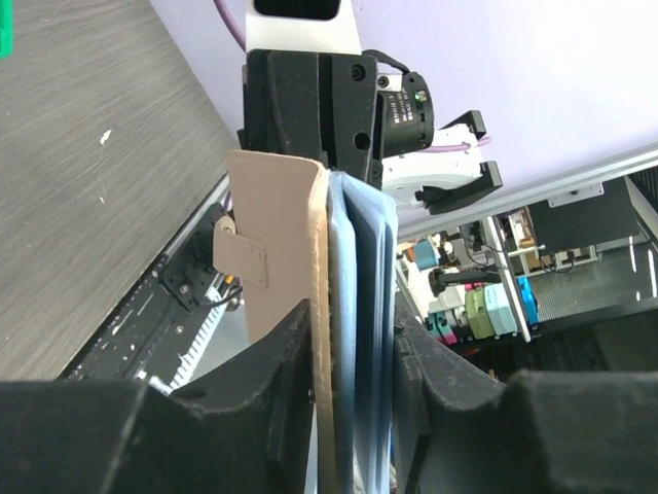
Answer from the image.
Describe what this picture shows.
A black gripper holds a tan folder-like item with light blue layers inside, above a wood-grain surface, with another robot arm and a cluttered room in the background.
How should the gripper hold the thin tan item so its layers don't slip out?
Pinch it firmly but gently, keeping it closed.
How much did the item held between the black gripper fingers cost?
I can't tell its price from the photo.
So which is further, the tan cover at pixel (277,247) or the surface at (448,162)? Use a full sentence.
Out of the tan cover at pixel (277,247) and the surface at (448,162), the one further from the camera is the surface at (448,162).
